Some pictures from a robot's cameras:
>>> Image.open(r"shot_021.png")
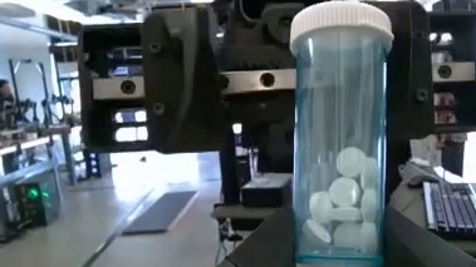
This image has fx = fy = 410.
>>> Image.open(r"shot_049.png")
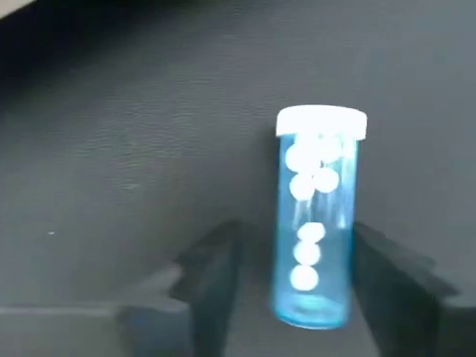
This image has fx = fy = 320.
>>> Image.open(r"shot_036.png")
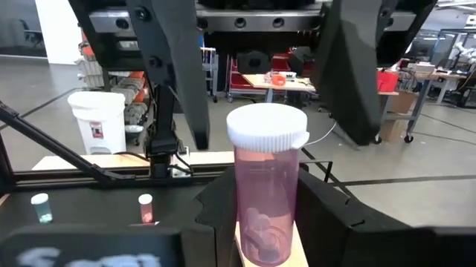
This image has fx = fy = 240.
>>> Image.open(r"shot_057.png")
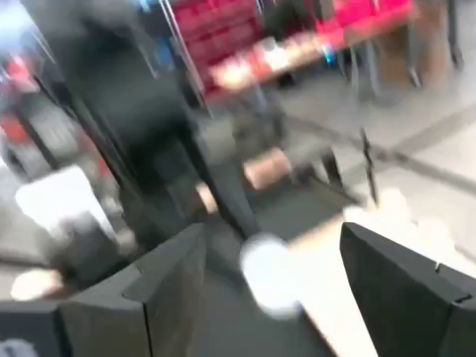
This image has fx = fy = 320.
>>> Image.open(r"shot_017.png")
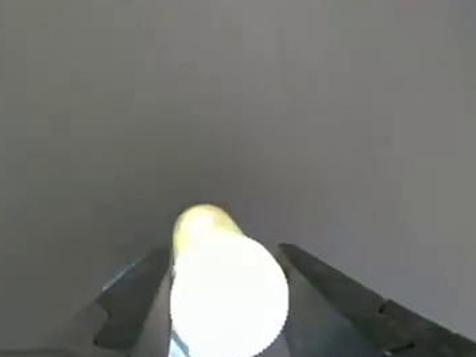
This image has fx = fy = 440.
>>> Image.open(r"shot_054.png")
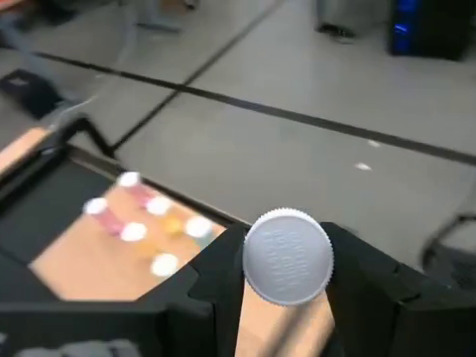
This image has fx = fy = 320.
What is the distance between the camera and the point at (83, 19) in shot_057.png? around 0.19 m
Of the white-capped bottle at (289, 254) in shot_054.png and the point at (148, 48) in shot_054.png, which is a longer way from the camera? the point at (148, 48) in shot_054.png
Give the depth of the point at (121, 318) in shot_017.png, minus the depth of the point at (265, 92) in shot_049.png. -0.04 m
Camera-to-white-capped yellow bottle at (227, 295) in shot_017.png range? around 0.09 m
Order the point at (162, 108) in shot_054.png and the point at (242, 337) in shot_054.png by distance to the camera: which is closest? the point at (242, 337) in shot_054.png
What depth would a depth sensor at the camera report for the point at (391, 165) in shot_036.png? around 2.79 m
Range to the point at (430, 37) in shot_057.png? around 3.18 m
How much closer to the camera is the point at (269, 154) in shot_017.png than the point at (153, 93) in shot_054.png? 2.31 m
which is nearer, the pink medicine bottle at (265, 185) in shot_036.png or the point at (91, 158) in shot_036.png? the pink medicine bottle at (265, 185) in shot_036.png
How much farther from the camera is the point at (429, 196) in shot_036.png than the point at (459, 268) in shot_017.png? 2.10 m
